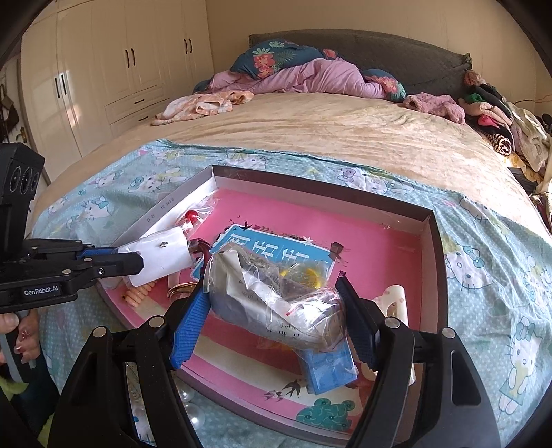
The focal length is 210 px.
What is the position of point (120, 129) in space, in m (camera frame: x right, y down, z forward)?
(-1.524, -0.959, 1.520)

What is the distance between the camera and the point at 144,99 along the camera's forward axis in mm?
1605

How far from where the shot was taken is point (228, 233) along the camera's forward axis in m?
0.233

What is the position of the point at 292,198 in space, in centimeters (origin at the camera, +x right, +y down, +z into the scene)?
(2.2, -3.5, 26.1)

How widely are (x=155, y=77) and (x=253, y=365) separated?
100.78 inches

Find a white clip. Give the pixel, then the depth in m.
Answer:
(397, 303), 0.124 m

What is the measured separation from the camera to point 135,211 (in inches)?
11.32

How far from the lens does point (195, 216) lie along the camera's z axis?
9.10 inches

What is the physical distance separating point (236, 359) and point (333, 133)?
0.515 meters

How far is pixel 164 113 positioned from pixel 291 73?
2.684ft

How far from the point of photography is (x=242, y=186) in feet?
0.941

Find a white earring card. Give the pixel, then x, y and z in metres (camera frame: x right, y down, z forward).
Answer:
(162, 255), at (-0.095, 0.025, 0.162)

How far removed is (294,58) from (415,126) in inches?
36.38

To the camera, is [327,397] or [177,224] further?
[177,224]

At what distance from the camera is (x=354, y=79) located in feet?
3.322

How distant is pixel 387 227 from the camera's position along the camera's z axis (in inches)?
8.64

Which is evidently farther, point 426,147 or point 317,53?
point 317,53

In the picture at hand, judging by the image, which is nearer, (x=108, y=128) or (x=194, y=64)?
(x=108, y=128)

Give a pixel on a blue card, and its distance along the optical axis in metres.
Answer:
(328,372), 0.098 metres

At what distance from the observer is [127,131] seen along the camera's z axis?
3.051 ft
